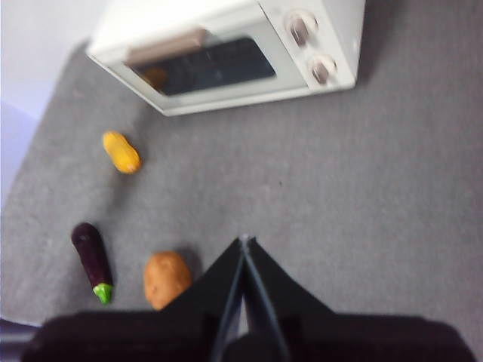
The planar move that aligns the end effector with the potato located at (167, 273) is 11.0 centimeters to the left and 21.6 centimeters down.
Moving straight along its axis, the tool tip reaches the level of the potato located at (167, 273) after 27.4 centimeters.
